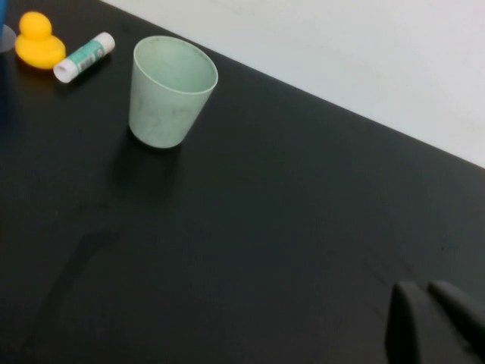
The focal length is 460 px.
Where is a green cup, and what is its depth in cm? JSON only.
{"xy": [169, 92], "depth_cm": 39.6}
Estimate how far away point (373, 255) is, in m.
0.482
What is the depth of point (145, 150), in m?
0.456
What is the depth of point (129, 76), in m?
0.517
